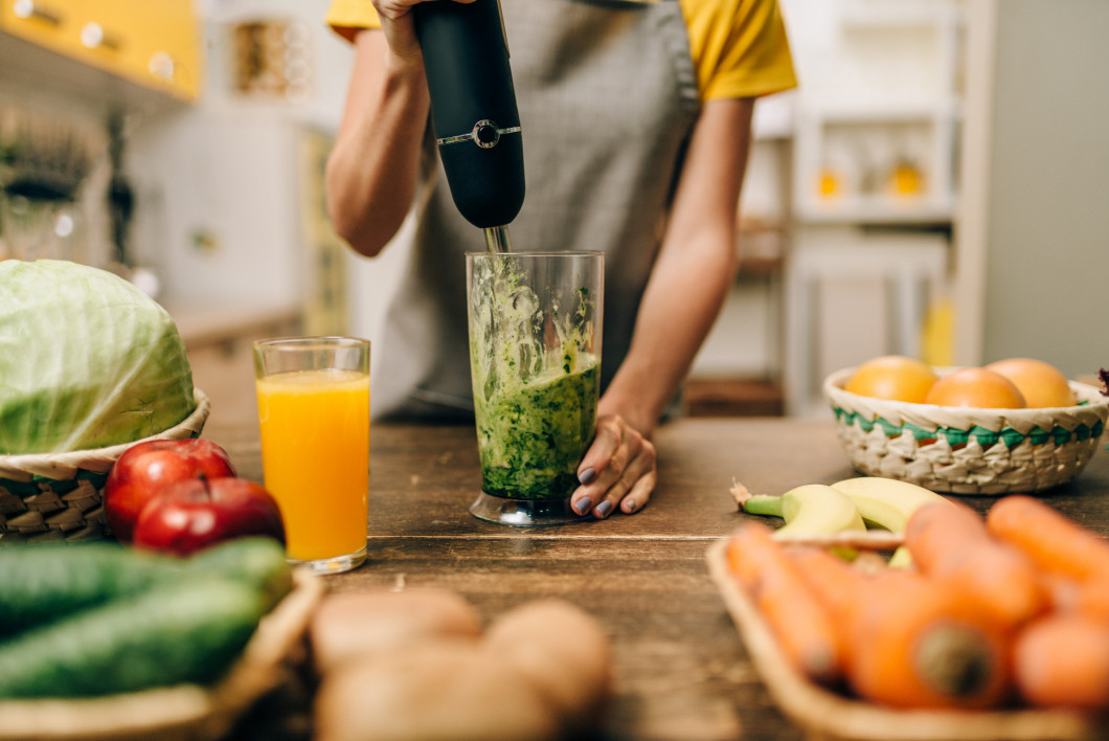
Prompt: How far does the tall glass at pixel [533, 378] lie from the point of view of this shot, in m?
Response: 0.752 meters.

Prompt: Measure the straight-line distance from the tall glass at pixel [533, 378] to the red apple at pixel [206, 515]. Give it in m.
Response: 0.259 meters.

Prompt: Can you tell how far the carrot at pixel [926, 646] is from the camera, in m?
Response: 0.448 meters.

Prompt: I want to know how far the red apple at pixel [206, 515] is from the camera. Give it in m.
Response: 0.581 meters.

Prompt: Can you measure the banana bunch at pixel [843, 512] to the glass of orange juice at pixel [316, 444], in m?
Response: 0.357 meters.

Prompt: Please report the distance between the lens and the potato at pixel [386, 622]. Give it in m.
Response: 0.503 meters.

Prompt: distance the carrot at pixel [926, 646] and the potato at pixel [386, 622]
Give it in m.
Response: 0.249 meters.

